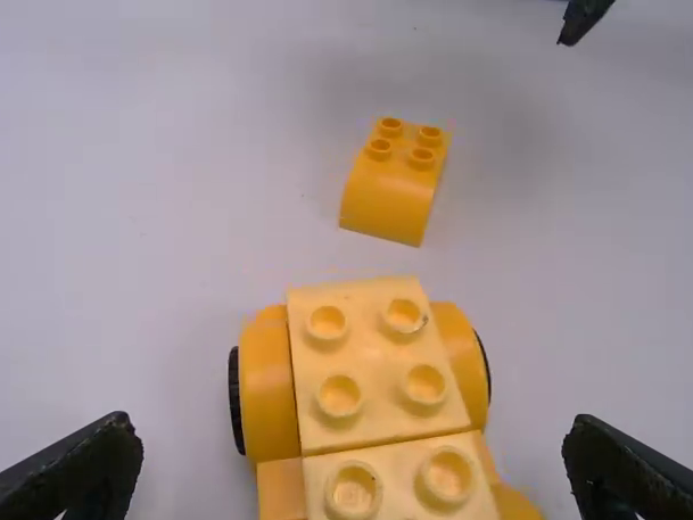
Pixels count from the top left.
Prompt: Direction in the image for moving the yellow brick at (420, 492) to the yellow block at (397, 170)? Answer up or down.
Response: up

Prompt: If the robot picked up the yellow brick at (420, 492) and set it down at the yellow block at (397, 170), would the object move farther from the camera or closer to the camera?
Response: farther

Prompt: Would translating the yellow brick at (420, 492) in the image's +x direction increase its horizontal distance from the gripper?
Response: yes

